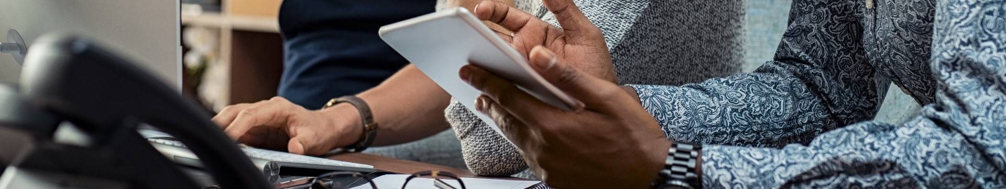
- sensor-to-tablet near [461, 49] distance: 909 millimetres.
